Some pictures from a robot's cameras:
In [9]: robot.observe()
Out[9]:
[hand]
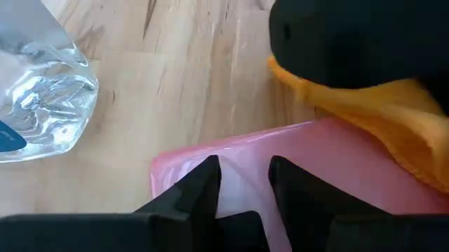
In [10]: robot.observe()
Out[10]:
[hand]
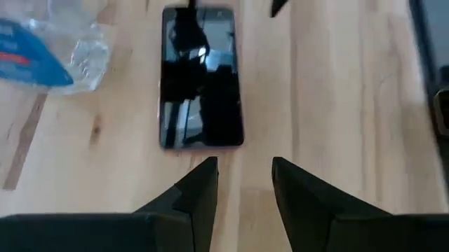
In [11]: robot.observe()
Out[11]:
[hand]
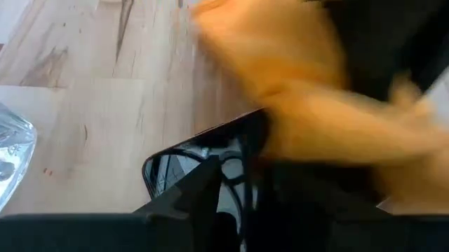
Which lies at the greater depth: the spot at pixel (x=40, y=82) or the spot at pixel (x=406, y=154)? spot at pixel (x=40, y=82)
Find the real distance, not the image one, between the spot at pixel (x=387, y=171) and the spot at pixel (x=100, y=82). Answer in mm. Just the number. 161
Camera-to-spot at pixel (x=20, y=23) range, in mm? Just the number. 154
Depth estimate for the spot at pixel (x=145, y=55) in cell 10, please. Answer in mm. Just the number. 226
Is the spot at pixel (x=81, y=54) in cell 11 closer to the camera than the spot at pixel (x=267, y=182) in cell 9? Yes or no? no
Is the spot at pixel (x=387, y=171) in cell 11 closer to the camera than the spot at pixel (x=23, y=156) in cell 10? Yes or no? yes
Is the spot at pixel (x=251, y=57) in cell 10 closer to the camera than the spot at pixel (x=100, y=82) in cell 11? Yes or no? no
